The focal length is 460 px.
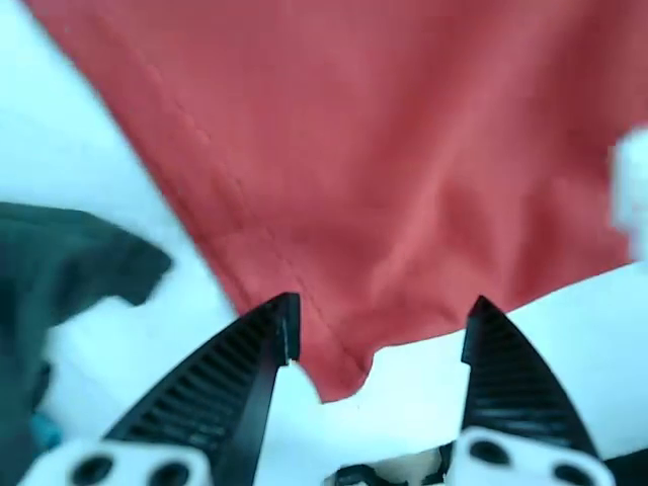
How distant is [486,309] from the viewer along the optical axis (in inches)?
4.75

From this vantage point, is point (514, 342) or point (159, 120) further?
point (159, 120)

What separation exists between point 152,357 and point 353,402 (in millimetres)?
88

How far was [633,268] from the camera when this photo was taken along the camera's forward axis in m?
0.17

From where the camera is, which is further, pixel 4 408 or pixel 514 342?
pixel 4 408

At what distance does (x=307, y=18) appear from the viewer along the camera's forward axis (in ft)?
0.44

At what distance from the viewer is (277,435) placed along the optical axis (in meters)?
0.21

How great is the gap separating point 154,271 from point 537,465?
0.13m

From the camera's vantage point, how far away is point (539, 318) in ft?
0.60

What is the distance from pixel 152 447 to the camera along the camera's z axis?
0.249 ft

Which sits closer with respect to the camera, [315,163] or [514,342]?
[514,342]

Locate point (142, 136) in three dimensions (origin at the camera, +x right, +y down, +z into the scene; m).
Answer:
(-0.058, -0.034, 0.146)

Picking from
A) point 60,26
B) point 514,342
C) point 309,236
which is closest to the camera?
point 514,342

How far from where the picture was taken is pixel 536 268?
0.17 m

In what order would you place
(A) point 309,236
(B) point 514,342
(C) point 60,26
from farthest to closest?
(A) point 309,236 > (C) point 60,26 > (B) point 514,342

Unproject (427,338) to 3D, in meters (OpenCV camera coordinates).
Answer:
(0.042, 0.039, 0.186)

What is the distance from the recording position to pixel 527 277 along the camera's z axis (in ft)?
0.58

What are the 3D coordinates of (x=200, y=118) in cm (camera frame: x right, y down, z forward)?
(-3.9, -3.9, 14.5)

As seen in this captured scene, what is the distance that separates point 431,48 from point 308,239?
7.4 centimetres

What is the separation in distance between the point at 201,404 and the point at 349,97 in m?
0.10

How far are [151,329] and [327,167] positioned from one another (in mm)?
95

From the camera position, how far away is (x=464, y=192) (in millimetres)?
160

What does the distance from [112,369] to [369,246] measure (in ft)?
0.39
